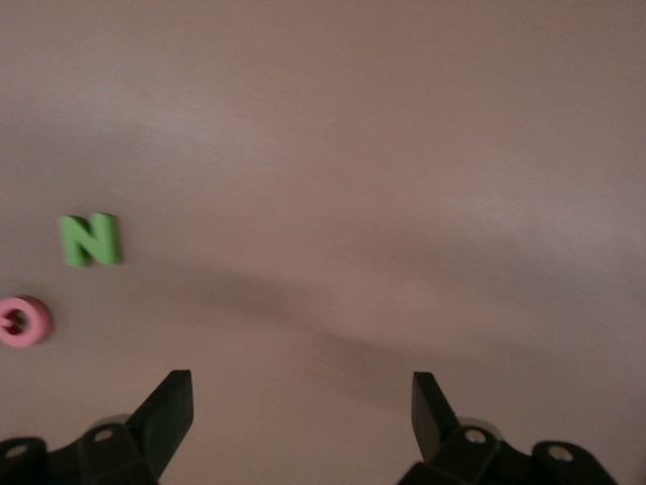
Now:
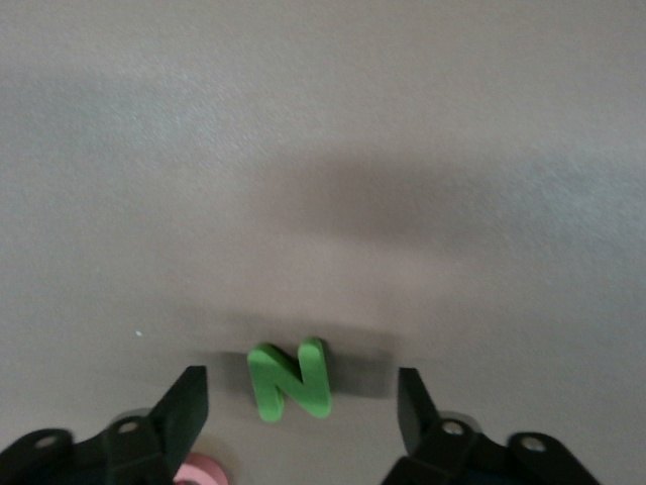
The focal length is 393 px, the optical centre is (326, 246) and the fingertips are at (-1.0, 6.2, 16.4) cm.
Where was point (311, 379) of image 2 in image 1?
[101, 236]
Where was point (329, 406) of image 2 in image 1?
[114, 256]
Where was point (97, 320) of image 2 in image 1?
out of view
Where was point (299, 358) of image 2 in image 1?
[93, 221]
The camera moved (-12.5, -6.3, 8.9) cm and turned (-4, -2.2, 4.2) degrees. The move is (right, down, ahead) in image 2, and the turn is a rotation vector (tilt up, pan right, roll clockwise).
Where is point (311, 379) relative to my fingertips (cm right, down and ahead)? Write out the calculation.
Same point in image 1: (101, 236)
Lens distortion: small
Without the rotation = (101, 236) rotated by (4, 2.2, -4.2) degrees = (119, 225)
Disparity in x = 119 - 311 = -192 px
Pixels from centre = 119 - 326 = -207 px
Depth = (focal length × move right - pixels from centre × move ahead) / disparity = (393 × (-12.5) - (-207) × 8.9) / (-192) = (-4912.5 - (-1842.3)) / (-192) = -3070.2 / (-192) = 16.0 cm
Right of the camera = (x - centre x) × depth / focal length = (311 - 326) × 16.0 / 393 = -0.6 cm
Down from the camera = (y - centre y) × depth / focal length = (379 - 246) × 16.0 / 393 = 5.4 cm
Offset = (right, down, depth) - fingertips = (-0.6, 5.4, 16.0) - (-1.0, 6.2, 16.4) = (0.4, -0.8, -0.4) cm
If I closed now, would that point be between the fingertips? yes
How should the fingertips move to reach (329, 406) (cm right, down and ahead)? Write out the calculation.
Same point in image 1: (114, 256)
Lens distortion: small
Without the rotation = (114, 256) rotated by (4, 2.2, -4.2) degrees = (133, 243)
Disparity in x = 133 - 329 = -196 px
Pixels from centre = 133 - 326 = -193 px
Depth = (focal length × move right - pixels from centre × move ahead) / disparity = (393 × (-12.5) - (-193) × 8.9) / (-196) = (-4912.5 - (-1717.7)) / (-196) = -3194.8 / (-196) = 16.3 cm
Right of the camera = (x - centre x) × depth / focal length = (329 - 326) × 16.3 / 393 = 0.1 cm
Down from the camera = (y - centre y) × depth / focal length = (406 - 246) × 16.3 / 393 = 6.6 cm
Offset = (right, down, depth) - fingertips = (0.1, 6.6, 16.3) - (-1.0, 6.2, 16.4) = (1.1, 0.4, -0.1) cm
If I closed now, would that point be between the fingertips? yes
